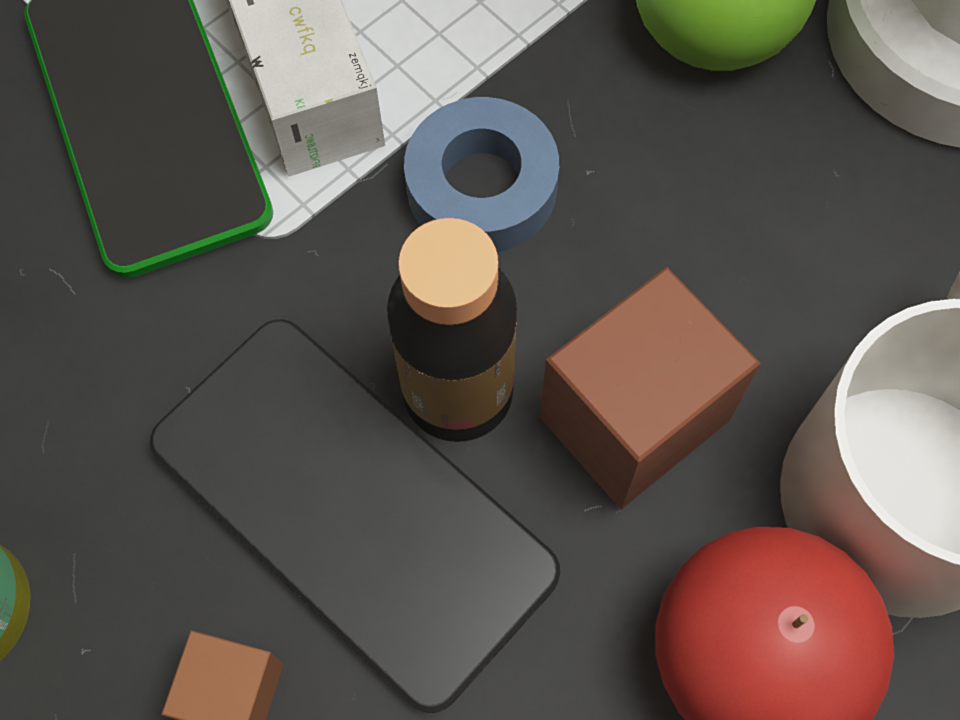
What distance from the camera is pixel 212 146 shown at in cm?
50.5

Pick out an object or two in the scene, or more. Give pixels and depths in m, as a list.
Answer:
- bottle (453, 331): 0.385 m
- block (644, 386): 0.410 m

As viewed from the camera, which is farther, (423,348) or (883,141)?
(883,141)

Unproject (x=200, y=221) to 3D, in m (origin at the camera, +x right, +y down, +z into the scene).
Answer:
(-0.112, -0.055, 0.492)

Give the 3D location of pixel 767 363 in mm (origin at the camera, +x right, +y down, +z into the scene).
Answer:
(112, 1, 478)

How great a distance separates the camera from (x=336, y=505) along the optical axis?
0.450m

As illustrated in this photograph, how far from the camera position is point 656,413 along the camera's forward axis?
406 mm

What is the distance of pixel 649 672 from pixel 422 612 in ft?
0.272

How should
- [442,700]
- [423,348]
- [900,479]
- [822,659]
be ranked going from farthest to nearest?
[900,479] > [442,700] > [423,348] > [822,659]

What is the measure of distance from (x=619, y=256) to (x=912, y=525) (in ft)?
0.497

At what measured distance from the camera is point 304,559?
443mm

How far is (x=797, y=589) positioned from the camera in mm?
377

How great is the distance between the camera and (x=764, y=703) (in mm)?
369

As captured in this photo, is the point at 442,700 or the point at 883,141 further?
the point at 883,141

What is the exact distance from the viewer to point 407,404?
46.0 cm

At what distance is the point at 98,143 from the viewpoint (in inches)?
19.93

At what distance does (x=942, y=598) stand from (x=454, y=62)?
0.290 meters
